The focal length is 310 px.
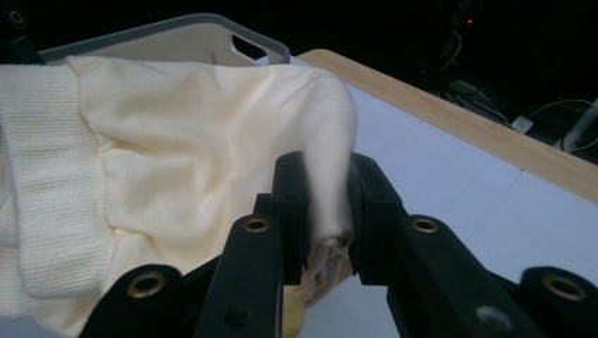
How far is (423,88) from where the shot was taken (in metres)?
1.73

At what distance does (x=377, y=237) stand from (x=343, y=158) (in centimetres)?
3.1

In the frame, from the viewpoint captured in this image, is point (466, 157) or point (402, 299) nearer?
point (402, 299)

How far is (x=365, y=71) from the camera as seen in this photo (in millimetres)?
523

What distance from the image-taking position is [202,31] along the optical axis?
0.42m

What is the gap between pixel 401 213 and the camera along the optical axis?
2.96 inches

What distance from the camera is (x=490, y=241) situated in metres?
0.26

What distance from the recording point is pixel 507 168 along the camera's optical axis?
326 millimetres

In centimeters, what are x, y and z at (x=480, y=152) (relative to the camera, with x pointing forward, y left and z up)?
(34.3, -20.4, 1.8)

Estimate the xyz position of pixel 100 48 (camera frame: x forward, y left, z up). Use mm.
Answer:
(357, 232, 141)

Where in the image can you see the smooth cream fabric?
[212,141]

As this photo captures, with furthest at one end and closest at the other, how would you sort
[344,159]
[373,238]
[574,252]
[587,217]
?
1. [587,217]
2. [574,252]
3. [344,159]
4. [373,238]

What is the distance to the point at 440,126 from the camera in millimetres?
407

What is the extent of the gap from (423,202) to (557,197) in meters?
0.13

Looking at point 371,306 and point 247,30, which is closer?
point 371,306

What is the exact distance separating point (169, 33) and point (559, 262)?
480 mm

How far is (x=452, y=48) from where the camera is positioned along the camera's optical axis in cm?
167.0

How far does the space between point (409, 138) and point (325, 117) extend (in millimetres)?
272
